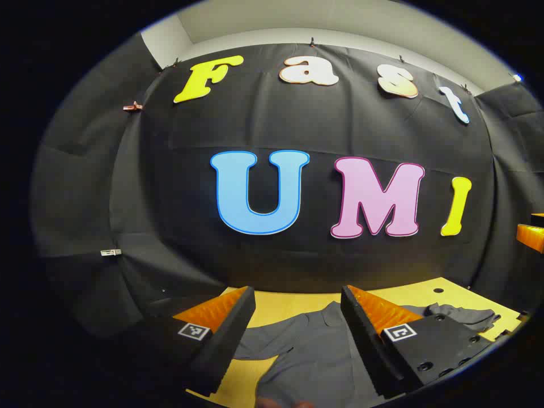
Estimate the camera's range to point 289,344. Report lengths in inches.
approx. 14.4 inches
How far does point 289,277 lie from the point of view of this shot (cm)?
approx. 66.4 centimeters
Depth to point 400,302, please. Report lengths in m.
approx. 0.482 meters
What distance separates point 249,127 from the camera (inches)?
approx. 22.8 inches
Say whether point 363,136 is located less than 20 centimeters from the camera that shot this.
no
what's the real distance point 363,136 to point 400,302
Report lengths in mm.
approx. 745 millimeters
